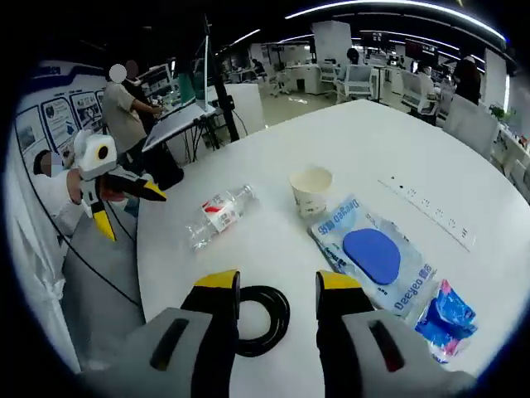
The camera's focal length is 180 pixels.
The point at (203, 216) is 51 mm above the tabletop.
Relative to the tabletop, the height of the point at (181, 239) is 0 mm.
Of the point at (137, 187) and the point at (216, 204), the point at (216, 204) is lower.
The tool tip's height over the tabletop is 126 mm.
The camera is 254 mm above the tabletop.
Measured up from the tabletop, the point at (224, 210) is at 46 mm.
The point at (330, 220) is 19 mm above the tabletop.
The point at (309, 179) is 72 mm above the tabletop.
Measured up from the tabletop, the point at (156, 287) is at 0 mm.
